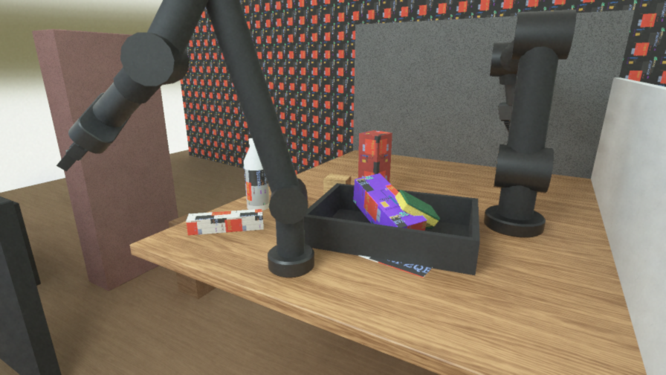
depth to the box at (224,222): 0.925 metres.
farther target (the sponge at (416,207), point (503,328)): The sponge at (416,207).
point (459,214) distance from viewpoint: 0.971 metres.
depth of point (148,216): 2.367 metres.
